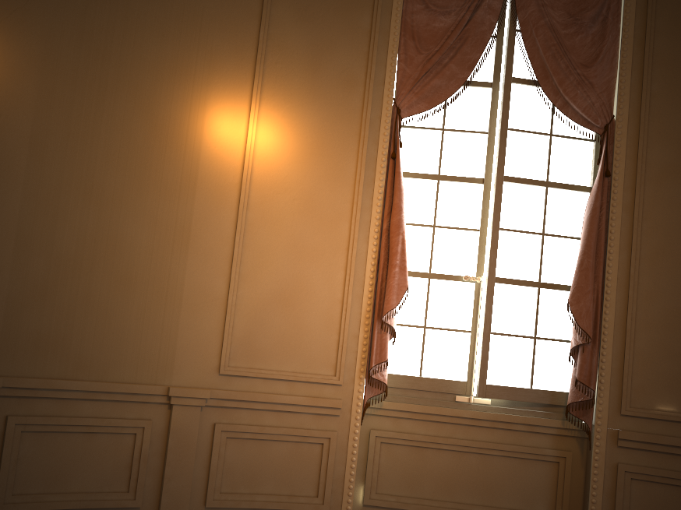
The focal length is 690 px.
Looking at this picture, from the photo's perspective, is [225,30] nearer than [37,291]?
No

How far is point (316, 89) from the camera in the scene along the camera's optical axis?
408 cm

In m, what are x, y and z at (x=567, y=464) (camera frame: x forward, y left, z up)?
(4.00, -1.34, -1.24)

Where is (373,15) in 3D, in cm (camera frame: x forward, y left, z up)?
(419, -20, 143)

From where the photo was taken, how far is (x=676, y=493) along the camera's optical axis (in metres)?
3.60

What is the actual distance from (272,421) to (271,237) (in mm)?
1030

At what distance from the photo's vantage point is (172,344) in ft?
12.0

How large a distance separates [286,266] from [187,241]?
0.56 meters

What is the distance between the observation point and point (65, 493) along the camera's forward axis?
3.37 meters

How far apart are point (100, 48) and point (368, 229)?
5.63 feet

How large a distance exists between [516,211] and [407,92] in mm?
971

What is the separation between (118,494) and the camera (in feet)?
11.4

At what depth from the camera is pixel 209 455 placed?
370cm

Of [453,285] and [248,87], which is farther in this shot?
[453,285]

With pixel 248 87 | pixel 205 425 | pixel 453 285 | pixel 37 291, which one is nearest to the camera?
pixel 37 291

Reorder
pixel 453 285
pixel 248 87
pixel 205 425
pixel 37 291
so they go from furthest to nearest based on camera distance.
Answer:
pixel 453 285 → pixel 248 87 → pixel 205 425 → pixel 37 291

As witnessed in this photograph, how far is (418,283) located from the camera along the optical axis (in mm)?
4258

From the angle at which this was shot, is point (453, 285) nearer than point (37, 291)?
No

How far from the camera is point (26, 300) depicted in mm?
3323

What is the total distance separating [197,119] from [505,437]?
8.41ft

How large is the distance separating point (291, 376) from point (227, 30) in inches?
77.6

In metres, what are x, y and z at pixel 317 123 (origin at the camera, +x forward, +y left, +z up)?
(4.06, 0.13, 0.76)

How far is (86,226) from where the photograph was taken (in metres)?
3.51
